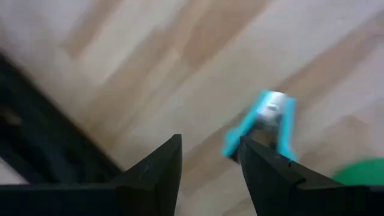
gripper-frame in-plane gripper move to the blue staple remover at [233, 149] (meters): 0.023 to the right; 0.029 down
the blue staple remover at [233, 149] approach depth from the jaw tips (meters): 0.042
